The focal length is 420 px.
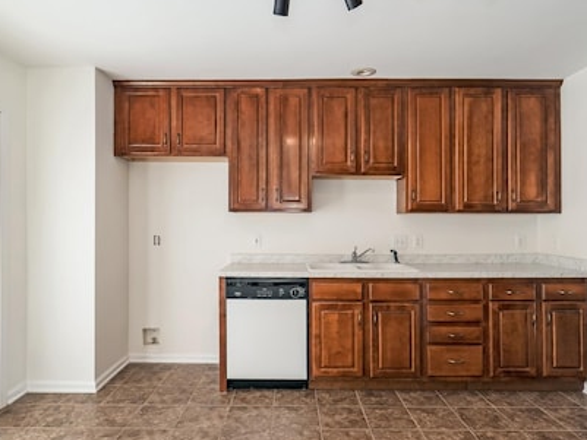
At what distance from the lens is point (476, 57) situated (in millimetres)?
3123

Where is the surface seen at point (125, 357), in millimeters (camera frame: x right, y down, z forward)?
(-1559, 1278, 3838)

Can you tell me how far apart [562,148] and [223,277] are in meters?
3.04

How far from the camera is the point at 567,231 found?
3.51m

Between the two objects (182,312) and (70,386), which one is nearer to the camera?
(70,386)

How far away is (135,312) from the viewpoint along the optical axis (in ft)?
12.9

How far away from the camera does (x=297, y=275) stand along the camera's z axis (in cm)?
327

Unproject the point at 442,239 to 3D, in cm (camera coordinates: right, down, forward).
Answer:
(140, 18, 392)

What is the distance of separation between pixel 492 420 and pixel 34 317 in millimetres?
3444

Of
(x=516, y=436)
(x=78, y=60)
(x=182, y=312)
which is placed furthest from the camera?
(x=182, y=312)

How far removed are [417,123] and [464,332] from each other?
1.76 metres

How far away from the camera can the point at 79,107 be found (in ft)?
10.9

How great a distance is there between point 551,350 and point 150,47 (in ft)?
12.2

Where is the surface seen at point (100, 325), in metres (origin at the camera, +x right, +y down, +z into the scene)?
(-1.55, 0.85, 3.34)

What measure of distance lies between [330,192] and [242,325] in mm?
1488

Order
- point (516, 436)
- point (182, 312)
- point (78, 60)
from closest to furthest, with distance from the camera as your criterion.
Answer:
point (516, 436) → point (78, 60) → point (182, 312)

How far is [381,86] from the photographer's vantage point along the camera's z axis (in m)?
3.60

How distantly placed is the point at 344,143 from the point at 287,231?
3.19 ft

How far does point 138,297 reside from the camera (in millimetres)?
3945

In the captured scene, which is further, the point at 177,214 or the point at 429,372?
the point at 177,214

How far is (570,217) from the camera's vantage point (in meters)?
3.48

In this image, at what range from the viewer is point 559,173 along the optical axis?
357cm
